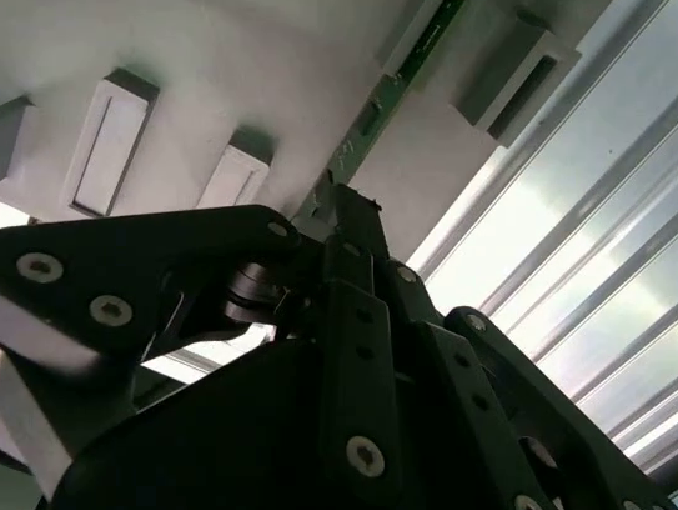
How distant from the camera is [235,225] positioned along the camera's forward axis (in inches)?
4.29

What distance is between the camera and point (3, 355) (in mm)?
68

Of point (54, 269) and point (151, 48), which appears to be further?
point (151, 48)

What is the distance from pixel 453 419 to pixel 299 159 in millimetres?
130

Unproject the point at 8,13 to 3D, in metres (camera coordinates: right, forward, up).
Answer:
(-0.112, 0.158, 0.082)

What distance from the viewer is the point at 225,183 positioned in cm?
18.3

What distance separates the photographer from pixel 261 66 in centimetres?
17.1

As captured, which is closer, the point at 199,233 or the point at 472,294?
the point at 199,233

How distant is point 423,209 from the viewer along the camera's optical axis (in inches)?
8.04

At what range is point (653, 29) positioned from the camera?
0.585 feet

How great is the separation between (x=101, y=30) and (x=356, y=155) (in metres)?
0.097

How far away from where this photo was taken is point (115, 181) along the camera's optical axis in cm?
18.3

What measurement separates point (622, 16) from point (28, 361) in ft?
0.673

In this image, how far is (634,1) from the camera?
173mm

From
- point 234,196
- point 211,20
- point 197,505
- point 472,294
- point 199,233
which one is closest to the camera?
point 197,505

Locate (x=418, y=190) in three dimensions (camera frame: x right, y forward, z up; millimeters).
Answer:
(32, 200, 26)

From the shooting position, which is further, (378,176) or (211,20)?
(378,176)

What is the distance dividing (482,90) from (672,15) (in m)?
0.074

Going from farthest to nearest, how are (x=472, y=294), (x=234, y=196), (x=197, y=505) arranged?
(x=472, y=294) > (x=234, y=196) > (x=197, y=505)

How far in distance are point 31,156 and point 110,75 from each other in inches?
2.06

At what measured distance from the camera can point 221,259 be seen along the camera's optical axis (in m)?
0.100

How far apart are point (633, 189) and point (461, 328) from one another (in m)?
0.137

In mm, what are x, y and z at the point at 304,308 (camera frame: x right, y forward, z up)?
(-8, 109, -12)
